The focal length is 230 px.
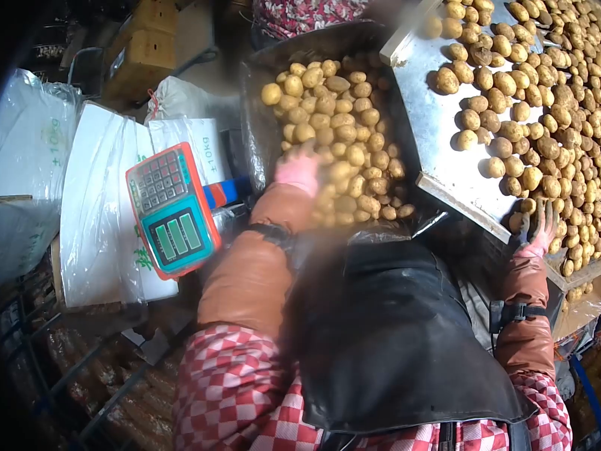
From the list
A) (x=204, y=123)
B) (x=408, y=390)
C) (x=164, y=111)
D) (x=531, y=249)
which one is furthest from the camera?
(x=164, y=111)

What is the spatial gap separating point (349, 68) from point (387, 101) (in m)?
0.132

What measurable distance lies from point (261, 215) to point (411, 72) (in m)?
0.417

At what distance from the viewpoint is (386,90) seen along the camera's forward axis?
0.452 metres

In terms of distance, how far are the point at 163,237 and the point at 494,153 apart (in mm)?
692

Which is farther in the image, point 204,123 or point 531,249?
point 204,123

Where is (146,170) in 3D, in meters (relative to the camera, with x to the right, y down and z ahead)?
(-0.314, -0.108, 0.380)

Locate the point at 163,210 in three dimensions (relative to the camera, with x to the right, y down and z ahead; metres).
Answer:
(-0.275, -0.028, 0.401)

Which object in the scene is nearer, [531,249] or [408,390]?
[408,390]

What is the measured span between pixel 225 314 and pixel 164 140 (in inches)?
17.92

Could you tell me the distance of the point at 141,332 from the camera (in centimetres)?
87.0

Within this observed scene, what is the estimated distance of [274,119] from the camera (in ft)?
1.767

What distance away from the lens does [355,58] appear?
1.472 ft

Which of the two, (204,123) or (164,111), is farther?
(164,111)

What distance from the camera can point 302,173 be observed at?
0.469 metres

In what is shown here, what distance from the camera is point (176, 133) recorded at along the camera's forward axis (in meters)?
0.512

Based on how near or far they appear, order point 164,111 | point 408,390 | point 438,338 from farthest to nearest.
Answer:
point 164,111 > point 438,338 > point 408,390

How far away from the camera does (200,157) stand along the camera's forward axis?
1.946ft

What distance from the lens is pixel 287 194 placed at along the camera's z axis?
408 millimetres

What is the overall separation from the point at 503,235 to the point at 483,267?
2.894 ft

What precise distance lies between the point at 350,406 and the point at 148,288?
0.442 metres

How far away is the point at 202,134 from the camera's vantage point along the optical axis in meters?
0.614

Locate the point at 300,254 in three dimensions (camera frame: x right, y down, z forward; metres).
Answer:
(0.000, 0.050, 0.395)
